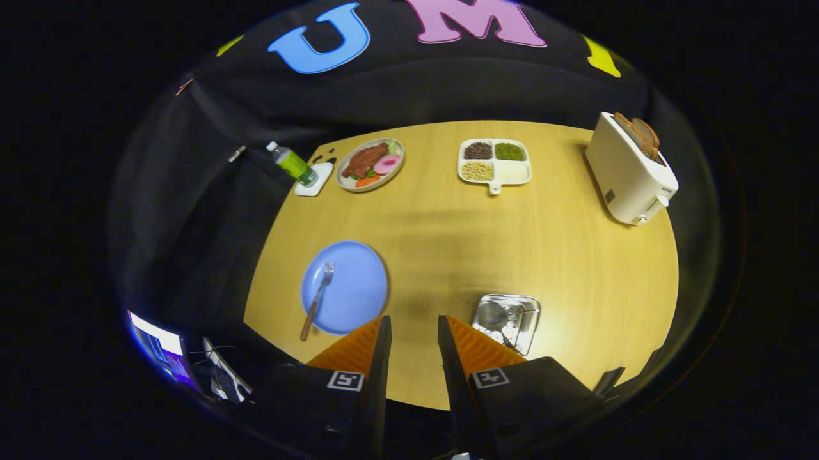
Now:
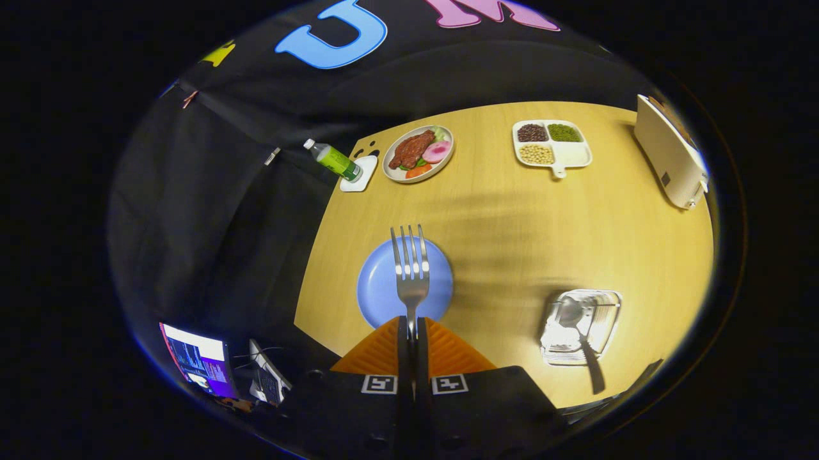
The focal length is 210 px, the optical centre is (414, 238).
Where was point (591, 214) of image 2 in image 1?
[523, 229]
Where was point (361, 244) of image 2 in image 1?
[307, 247]
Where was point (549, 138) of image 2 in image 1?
[493, 156]
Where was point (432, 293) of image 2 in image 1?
[368, 296]
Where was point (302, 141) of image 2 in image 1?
[266, 143]
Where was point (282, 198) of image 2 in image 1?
[240, 196]
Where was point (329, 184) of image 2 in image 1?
[285, 187]
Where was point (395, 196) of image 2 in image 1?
[343, 203]
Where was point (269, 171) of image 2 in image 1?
[232, 168]
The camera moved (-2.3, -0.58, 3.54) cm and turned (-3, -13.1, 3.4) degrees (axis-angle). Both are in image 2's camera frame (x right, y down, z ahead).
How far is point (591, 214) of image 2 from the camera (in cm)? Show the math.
Same point in image 1: (523, 229)
Lens distortion: too large to triangulate
Depth ≈ 25.1 cm
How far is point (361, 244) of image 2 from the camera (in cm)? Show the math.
Same point in image 1: (307, 247)
Lens distortion: too large to triangulate
Depth ≈ 51.1 cm
